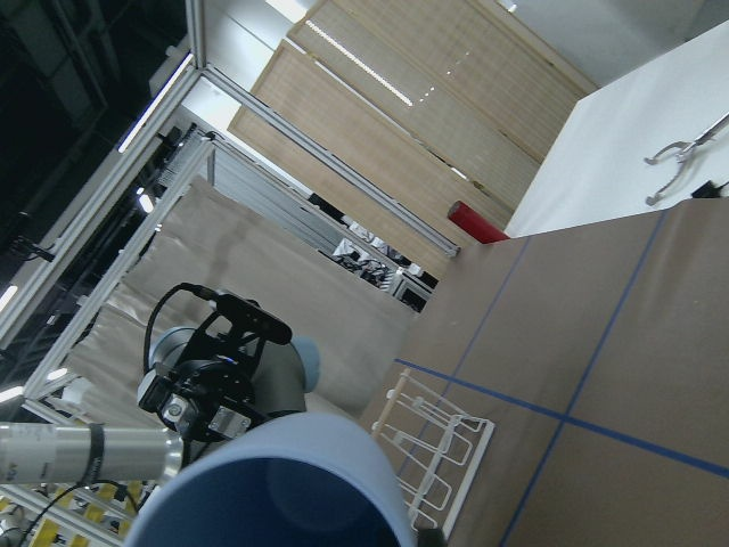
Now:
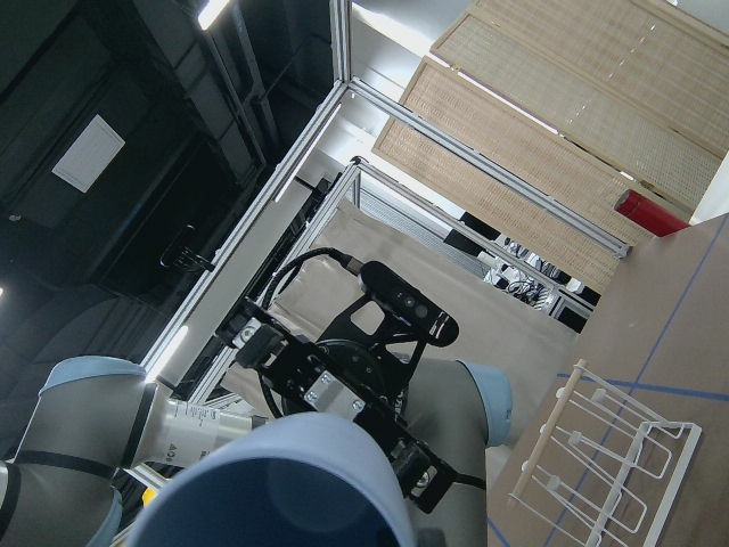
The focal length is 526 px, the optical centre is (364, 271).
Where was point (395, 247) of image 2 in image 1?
[251, 228]
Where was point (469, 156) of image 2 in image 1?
[322, 156]
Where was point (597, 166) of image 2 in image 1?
[438, 164]
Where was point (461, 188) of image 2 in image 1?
[315, 177]
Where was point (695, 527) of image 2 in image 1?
[482, 506]
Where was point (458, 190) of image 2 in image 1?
[312, 178]
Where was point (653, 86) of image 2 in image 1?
[489, 91]
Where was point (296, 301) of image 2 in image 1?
[146, 280]
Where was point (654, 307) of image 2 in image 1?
[471, 309]
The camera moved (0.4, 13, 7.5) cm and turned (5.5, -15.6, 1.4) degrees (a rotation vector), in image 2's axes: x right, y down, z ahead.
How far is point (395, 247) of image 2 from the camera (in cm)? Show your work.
Same point in image 1: (251, 228)
Lens distortion: small
With the camera's turn undone = (251, 228) rotated by (-5.5, 15.6, -1.4) degrees = (396, 280)
Disparity in y = 280 - 247 = 33 px
Pixels from centre = 280 - 271 = 9 px
Depth = (focal length * move down - pixels from centre * move ahead) / disparity = (526 * 13 - 9 * 7.5) / 33 = (6838 - 67.5) / 33 = 6770.5 / 33 = 205.2 cm
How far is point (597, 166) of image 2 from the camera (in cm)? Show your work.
Same point in image 1: (438, 164)
Lens distortion: small
With the camera's turn undone = (438, 164) rotated by (-5.5, 15.6, -1.4) degrees = (589, 206)
Disparity in y = 206 - 166 = 40 px
Pixels from centre = 206 - 271 = -65 px
Depth = (focal length * move down - pixels from centre * move ahead) / disparity = (526 * 13 - (-65) * 7.5) / 40 = (6838 - (-487.5)) / 40 = 7325.5 / 40 = 183.1 cm
